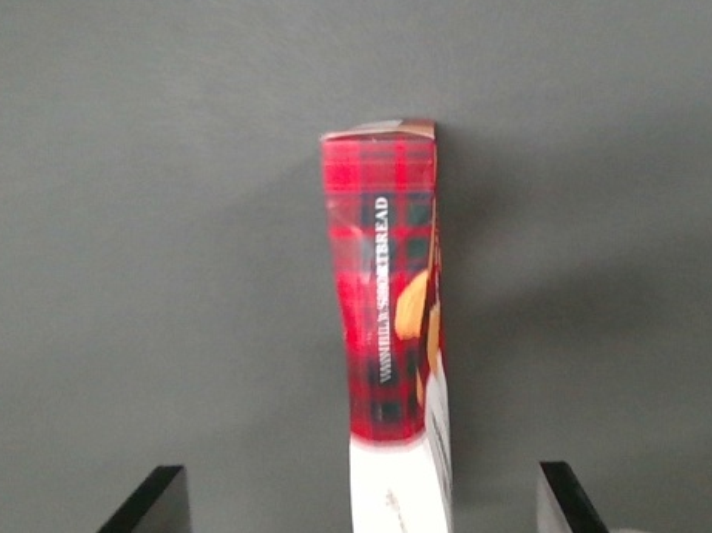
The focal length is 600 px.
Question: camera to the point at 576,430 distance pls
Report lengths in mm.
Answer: 347 mm

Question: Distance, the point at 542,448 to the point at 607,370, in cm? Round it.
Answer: 6 cm

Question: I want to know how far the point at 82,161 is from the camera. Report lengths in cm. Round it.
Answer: 34 cm

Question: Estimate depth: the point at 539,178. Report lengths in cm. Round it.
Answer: 31 cm

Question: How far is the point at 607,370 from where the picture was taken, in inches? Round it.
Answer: 13 in

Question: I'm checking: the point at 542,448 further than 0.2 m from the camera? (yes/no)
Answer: yes

